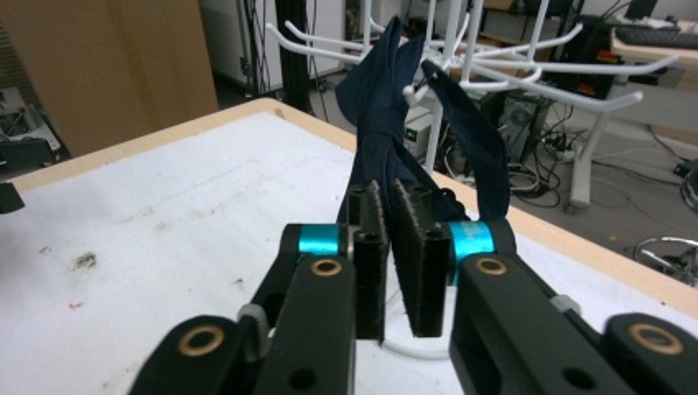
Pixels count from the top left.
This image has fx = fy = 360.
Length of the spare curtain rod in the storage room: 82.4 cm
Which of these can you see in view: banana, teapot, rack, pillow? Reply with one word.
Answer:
Rack
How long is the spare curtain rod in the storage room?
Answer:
The spare curtain rod is 82.4 cm long.
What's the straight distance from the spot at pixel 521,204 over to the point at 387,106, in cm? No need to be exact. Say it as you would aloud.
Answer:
One hundred fifty-two centimetres
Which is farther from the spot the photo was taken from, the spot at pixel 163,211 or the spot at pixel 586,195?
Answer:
The spot at pixel 586,195
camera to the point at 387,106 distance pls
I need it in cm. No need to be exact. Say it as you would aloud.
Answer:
Fifteen centimetres
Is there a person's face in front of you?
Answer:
No, there isn't.
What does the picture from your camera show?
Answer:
My black gripper is in front of a dark navy piece of fabric near a white rack with several arms, on a white-topped table in a cluttered room.
